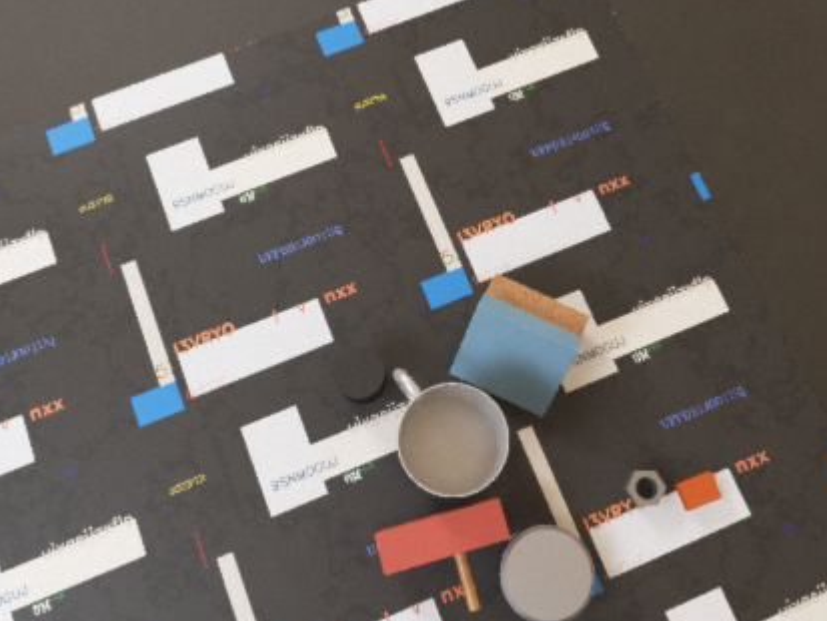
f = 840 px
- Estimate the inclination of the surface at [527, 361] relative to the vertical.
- 39 deg.
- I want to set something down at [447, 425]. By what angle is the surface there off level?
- 0 deg.
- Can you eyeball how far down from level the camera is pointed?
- 78 deg.
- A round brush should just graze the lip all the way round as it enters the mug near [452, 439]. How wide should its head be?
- 9 centimetres.
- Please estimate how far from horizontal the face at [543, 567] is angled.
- 0 deg.
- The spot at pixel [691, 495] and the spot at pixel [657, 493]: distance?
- 3 centimetres.
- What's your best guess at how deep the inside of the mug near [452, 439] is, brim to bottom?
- 11 centimetres.
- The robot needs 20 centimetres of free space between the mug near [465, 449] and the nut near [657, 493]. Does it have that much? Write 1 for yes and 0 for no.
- 0
